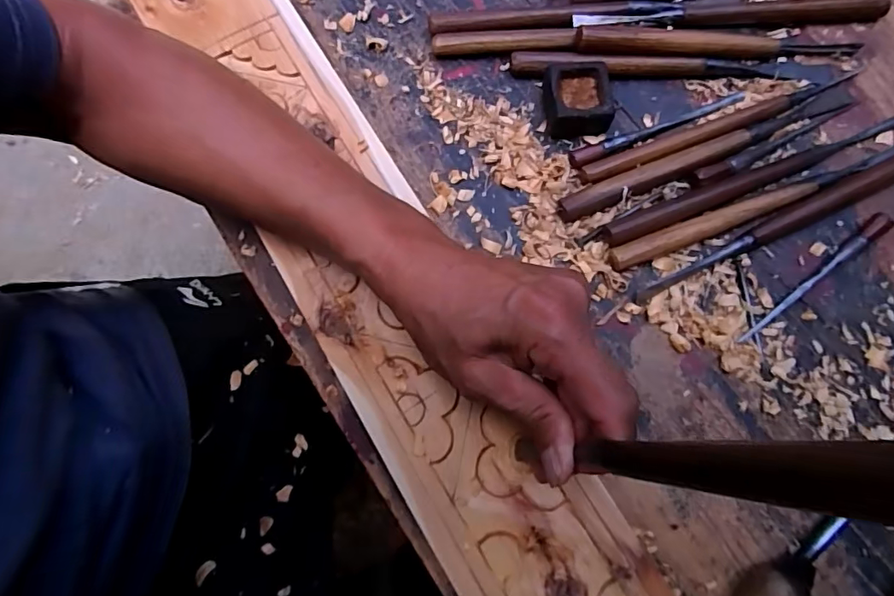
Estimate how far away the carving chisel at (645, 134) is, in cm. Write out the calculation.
Endpoints: (569, 162), (743, 96)
Actual span ~ 13.9 cm
Apparent span = sqrt((743 - 569)**2 + (162 - 96)**2) = 186 px
Focal length ~ 520 px
Distance from the camera = focal length * actual span / apparent span = 520 * 13.9 / 186 = 38.9 cm
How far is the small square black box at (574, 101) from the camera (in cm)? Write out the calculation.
Endpoints: (570, 63), (570, 140)
Actual span ~ 5.7 cm
Apparent span = 140 - 63 = 77 px
Distance from the camera = focal length * actual span / apparent span = 520 * 5.7 / 77 = 38.5 cm
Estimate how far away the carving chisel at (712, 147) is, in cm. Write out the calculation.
Endpoints: (563, 221), (828, 88)
Actual span ~ 21.6 cm
Apparent span = sqrt((828 - 563)**2 + (221 - 88)**2) = 297 px
Distance from the camera = focal length * actual span / apparent span = 520 * 21.6 / 297 = 37.8 cm
